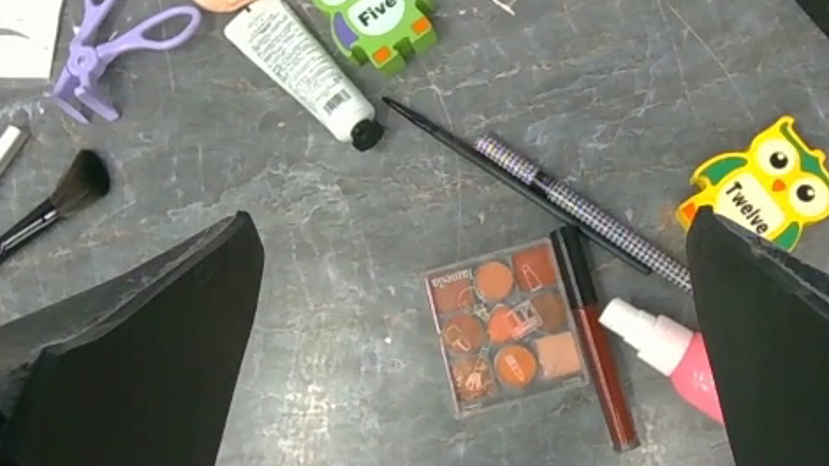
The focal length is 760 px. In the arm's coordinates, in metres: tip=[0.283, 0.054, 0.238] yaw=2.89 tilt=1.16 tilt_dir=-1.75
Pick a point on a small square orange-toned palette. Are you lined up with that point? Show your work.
Small square orange-toned palette: at (502, 329)
Going straight down, the gripper lands at: (548, 303)
Gap right in the picture ≈ -0.022 m
Gap up in the picture ≈ -0.012 m
Picture right, in the arm's axes = (cos(yaw), sin(yaw)) = (cos(2.89), sin(2.89)) = (-0.969, 0.249)
Picture up, in the arm's axes = (-sin(yaw), cos(yaw)) = (-0.249, -0.969)
Move = gap right * picture right + gap up * picture up = -0.022 * (-0.969, 0.249) + (-0.012) * (-0.249, -0.969) = (0.024, 0.006) m
Goal = tip + move = (0.283, 0.054) + (0.024, 0.006) = (0.307, 0.060) m
Distance to move = sqrt(0.024^2 + 0.006^2) = 0.025 m
Lined up (within 0.02 m)? 0.025 >= 0.02, so no
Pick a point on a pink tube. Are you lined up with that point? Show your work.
Pink tube: at (671, 357)
Going straight down, the gripper lands at: (548, 303)
Gap right in the picture ≈ 0.055 m
Gap up in the picture ≈ -0.025 m
Picture right, in the arm's axes = (cos(yaw), sin(yaw)) = (cos(2.89), sin(2.89)) = (-0.969, 0.249)
Picture up, in the arm's axes = (-sin(yaw), cos(yaw)) = (-0.249, -0.969)
Move = gap right * picture right + gap up * picture up = 0.055 * (-0.969, 0.249) + (-0.025) * (-0.249, -0.969) = (-0.047, 0.038) m
Goal = tip + move = (0.283, 0.054) + (-0.047, 0.038) = (0.236, 0.092) m
Distance to move = sqrt((-0.047)^2 + 0.038^2) = 0.060 m
Lined up (within 0.02 m)? 0.060 >= 0.02, so no
